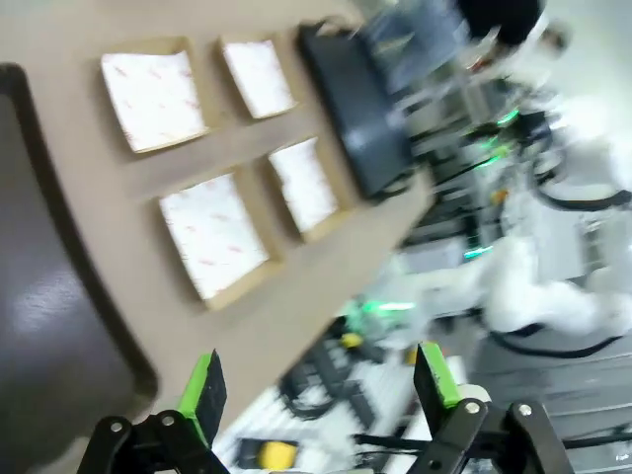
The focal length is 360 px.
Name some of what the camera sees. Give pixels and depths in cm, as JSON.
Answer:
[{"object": "boxes", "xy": [212, 232], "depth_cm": 42.6}]

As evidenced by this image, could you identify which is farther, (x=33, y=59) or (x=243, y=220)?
(x=243, y=220)

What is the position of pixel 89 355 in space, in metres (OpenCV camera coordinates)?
(-0.219, 0.110, 0.286)

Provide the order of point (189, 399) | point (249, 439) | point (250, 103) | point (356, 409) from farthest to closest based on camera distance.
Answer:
point (356, 409), point (249, 439), point (250, 103), point (189, 399)

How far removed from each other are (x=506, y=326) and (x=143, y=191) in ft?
2.378

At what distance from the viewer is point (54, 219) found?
0.280 m

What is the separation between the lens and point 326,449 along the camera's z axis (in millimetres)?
693

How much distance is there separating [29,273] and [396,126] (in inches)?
32.37

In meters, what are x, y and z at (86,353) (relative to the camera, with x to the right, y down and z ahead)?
(-0.222, 0.108, 0.285)

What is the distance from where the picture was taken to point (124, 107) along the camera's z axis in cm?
35.4

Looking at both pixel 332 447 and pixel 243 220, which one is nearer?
pixel 243 220

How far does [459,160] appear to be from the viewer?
7.189 feet

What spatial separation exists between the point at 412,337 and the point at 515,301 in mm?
358

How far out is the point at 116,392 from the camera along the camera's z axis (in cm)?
29.7

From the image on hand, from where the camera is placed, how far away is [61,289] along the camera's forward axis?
277 millimetres

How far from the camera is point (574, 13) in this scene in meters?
2.868

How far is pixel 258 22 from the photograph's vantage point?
21.60 inches

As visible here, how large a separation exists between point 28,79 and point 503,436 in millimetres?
439
